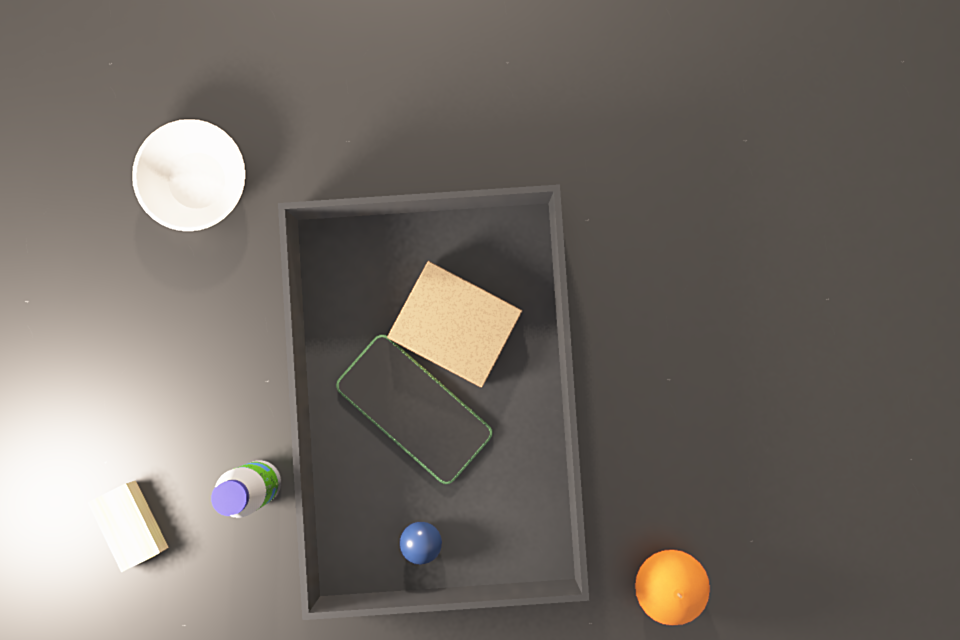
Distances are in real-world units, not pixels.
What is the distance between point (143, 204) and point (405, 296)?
10.45 inches

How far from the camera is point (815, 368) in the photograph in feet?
3.455

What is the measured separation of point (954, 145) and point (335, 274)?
24.71 inches

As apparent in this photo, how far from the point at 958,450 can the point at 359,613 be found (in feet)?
1.970

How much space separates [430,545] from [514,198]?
0.336 meters

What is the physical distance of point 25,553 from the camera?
1.042m

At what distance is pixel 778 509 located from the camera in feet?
3.434

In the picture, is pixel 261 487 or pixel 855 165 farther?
pixel 855 165

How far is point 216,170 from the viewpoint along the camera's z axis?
1.056 metres

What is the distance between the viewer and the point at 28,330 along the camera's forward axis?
1.052m

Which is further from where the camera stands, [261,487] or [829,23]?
[829,23]

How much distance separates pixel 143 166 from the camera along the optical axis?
1035mm

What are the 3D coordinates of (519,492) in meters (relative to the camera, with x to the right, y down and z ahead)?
(0.039, 0.168, 1.044)

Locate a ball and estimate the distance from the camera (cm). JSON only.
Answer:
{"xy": [420, 543], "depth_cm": 100.2}

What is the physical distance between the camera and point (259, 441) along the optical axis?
1048 mm

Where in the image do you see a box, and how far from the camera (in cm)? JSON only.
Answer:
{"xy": [454, 324], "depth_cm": 102.0}

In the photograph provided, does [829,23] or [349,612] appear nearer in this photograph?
[349,612]

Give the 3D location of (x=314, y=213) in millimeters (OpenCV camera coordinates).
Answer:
(-158, -102, 1021)

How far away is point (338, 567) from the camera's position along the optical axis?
104.0 centimetres
